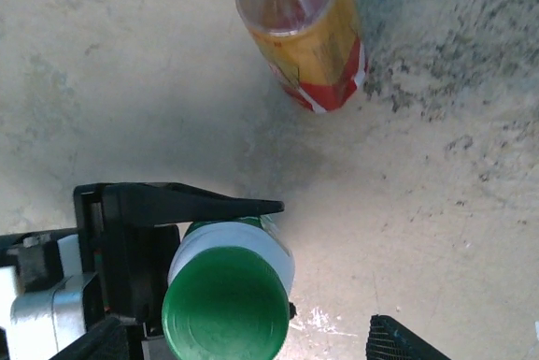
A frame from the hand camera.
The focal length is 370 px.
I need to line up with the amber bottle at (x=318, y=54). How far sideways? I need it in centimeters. 4.4 centimeters to the right
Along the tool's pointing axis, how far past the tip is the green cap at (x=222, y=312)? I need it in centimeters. About 1.6 centimeters
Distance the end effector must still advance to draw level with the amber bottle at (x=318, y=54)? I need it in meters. About 0.180 meters
